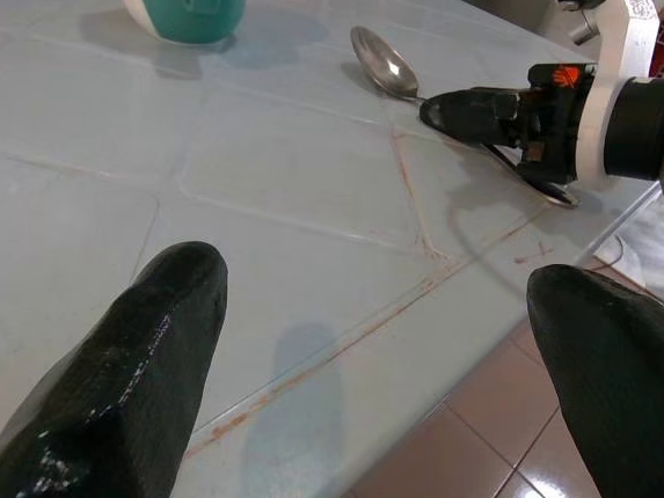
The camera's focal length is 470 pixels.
Question: Depth to the spoon seen at [384, 64], please. Measure in millimetres.
Answer: 310 millimeters

Question: i need the depth for pixel [349, 456]
Measure in millimetres.
Answer: 134 millimeters

Question: Judge whether pixel [138, 187] lies more than 300 millimeters away from the camera.
Answer: no

Question: Is pixel [498, 72] out past 170 millimeters from the camera?
Answer: yes

Question: Can you estimate how far pixel [498, 72] is from the spoon seen at [384, 64] in millimetres?
Answer: 155 millimeters

